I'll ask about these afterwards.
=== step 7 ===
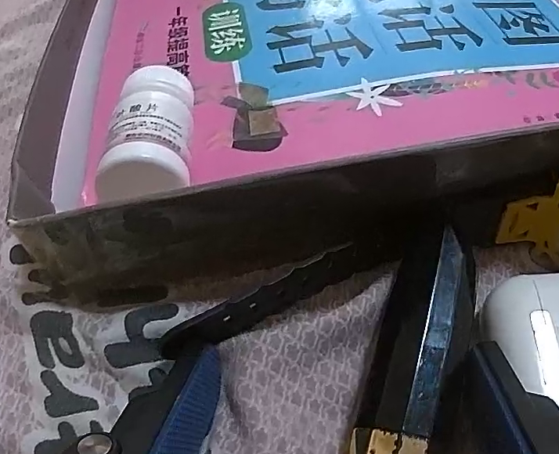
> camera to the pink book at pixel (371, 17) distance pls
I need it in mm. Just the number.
195
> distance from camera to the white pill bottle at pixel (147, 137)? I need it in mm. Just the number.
125
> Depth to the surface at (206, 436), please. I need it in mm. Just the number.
108
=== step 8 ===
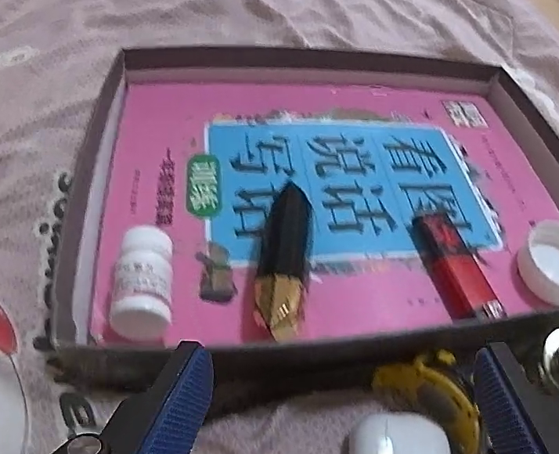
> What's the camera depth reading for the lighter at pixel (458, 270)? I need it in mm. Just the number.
234
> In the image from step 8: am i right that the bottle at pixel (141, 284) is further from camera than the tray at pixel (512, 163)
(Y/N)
N
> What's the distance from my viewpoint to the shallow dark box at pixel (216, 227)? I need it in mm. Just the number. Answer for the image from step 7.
119
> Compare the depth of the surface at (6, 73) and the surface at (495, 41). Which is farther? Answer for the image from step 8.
surface at (495, 41)
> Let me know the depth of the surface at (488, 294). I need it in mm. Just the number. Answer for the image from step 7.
127
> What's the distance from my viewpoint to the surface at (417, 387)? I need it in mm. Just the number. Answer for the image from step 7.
103
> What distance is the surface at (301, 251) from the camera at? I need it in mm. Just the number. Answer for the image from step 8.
223
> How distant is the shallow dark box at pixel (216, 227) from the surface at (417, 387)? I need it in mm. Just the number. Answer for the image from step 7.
61
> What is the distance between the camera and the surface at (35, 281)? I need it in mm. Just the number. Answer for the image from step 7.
131
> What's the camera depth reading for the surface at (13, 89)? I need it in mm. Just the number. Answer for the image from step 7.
196
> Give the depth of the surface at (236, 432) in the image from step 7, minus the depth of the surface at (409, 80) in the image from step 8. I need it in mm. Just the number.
-249
